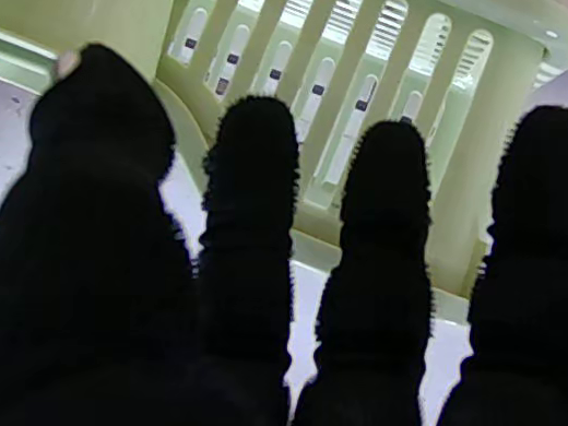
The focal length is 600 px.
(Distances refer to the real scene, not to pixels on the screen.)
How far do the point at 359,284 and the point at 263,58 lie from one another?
174mm

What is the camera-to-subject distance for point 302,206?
0.260 meters

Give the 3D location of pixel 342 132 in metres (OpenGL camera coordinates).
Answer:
(0.026, 0.035, -0.259)

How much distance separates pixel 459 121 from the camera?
25.2 cm

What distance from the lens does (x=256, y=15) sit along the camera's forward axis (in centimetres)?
26.6

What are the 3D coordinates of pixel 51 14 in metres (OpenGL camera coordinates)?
(-0.075, 0.066, -0.208)

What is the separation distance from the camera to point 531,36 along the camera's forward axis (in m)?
0.245

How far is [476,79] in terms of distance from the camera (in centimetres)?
25.1

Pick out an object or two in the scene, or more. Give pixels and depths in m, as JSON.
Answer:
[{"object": "dishrack", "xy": [367, 34], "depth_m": 0.256}]

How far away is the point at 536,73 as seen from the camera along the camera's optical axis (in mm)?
260

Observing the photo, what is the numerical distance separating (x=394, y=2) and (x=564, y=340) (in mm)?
195

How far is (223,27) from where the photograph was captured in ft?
0.881

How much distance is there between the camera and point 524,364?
9.7 cm
